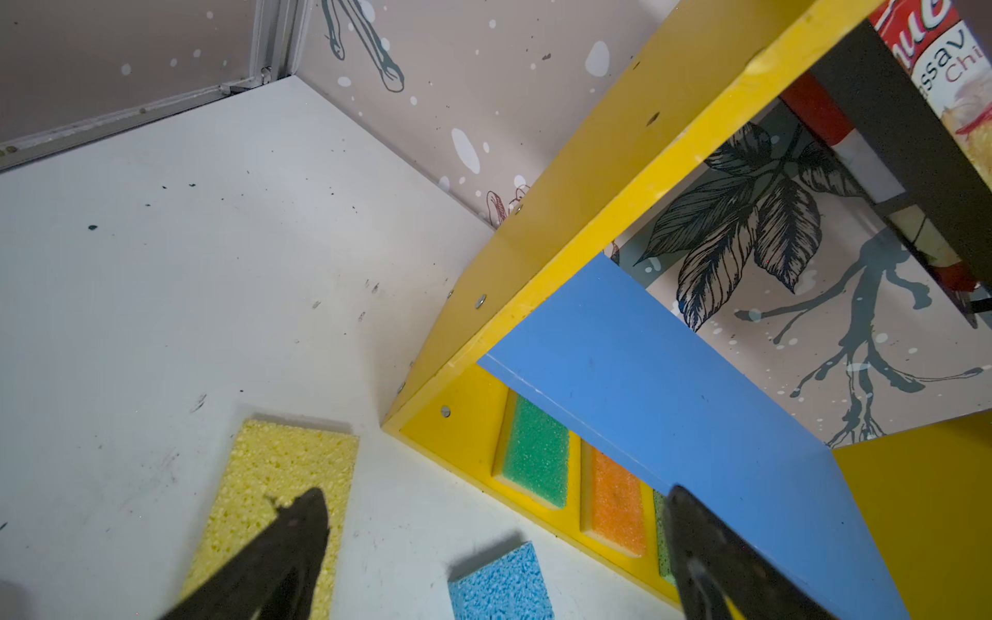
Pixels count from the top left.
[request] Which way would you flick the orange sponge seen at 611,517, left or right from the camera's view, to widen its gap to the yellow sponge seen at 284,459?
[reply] right
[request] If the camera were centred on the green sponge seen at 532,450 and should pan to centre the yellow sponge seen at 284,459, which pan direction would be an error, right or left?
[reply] right
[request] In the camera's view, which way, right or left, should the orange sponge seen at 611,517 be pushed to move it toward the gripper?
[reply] left
